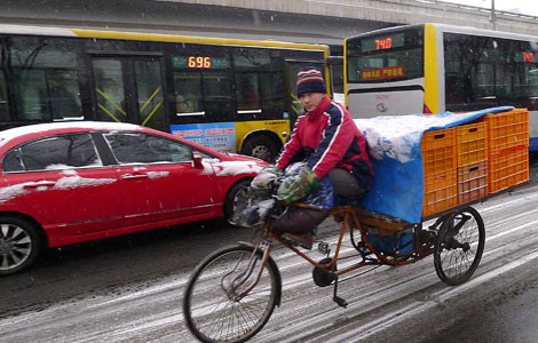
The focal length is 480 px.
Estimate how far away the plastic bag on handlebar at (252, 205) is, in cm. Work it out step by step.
Opposite edges: (251, 187), (235, 225)
True size ≈ 27.0 cm
Size in the image = √((251 - 235)² + (225 - 187)²) = 41 px
Distance = focal length · true size / size in the image = 480 · 27.0 / 41 = 316.1 cm
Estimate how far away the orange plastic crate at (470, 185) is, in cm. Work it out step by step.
Opposite edges: (472, 163), (472, 201)
True size ≈ 32.1 cm
Size in the image = 201 - 163 = 38 px
Distance = focal length · true size / size in the image = 480 · 32.1 / 38 = 405.5 cm
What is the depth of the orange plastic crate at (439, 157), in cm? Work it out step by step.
Opposite edges: (438, 129), (438, 179)
True size ≈ 38.5 cm
Size in the image = 179 - 129 = 50 px
Distance = focal length · true size / size in the image = 480 · 38.5 / 50 = 369.6 cm
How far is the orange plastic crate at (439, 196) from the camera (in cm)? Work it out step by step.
Opposite edges: (436, 171), (436, 214)
True size ≈ 33.3 cm
Size in the image = 214 - 171 = 43 px
Distance = focal length · true size / size in the image = 480 · 33.3 / 43 = 371.7 cm
